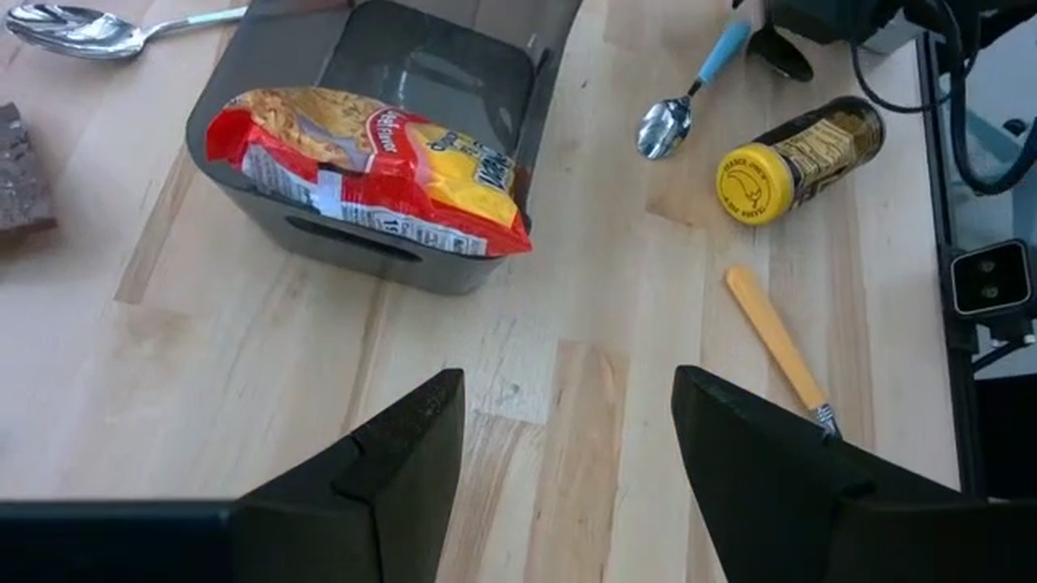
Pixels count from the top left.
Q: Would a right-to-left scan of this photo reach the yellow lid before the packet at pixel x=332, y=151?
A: yes
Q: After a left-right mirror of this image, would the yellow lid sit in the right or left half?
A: left
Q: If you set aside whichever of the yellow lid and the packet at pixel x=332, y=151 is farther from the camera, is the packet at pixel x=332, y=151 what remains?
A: yes
